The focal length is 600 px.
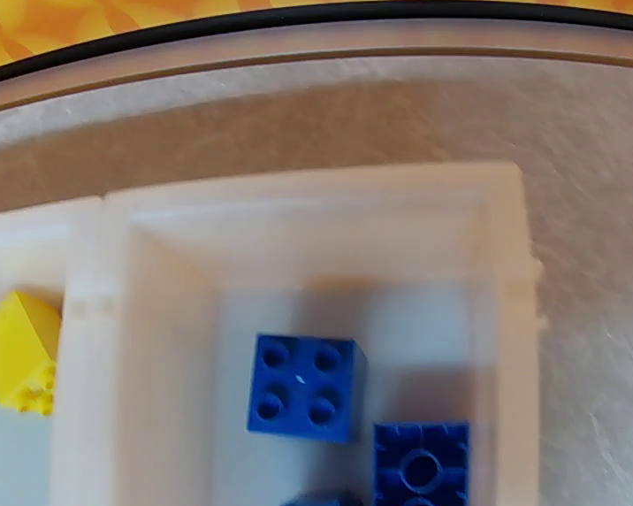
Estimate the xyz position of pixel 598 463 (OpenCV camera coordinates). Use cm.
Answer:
(10.7, 7.3, 19.0)

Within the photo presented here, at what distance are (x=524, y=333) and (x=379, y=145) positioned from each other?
0.130 metres

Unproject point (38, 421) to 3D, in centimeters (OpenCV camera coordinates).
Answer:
(-12.2, 7.3, 23.5)

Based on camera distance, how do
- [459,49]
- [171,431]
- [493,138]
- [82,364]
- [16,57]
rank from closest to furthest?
1. [82,364]
2. [171,431]
3. [493,138]
4. [459,49]
5. [16,57]

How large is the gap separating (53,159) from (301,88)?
0.435 ft

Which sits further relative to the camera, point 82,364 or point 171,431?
point 171,431

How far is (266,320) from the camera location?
0.227m

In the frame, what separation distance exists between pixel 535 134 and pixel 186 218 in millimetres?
153

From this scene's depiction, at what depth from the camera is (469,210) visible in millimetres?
159

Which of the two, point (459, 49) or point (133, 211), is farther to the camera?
point (459, 49)

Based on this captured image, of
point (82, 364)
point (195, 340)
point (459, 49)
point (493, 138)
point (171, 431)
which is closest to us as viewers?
point (82, 364)

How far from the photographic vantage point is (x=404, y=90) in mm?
254

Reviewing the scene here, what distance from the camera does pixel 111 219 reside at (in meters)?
0.169

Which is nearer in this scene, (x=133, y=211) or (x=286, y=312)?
(x=133, y=211)

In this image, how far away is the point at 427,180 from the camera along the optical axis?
154 millimetres

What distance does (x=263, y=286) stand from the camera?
0.224m

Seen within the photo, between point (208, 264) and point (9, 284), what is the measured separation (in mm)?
91

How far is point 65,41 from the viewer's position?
0.314 m

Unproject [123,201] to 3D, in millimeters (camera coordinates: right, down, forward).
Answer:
(-56, -16, 170)

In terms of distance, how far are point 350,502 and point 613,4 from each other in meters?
0.264

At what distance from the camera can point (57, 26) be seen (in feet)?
0.982

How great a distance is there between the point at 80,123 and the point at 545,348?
9.65 inches

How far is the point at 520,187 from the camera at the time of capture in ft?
0.487
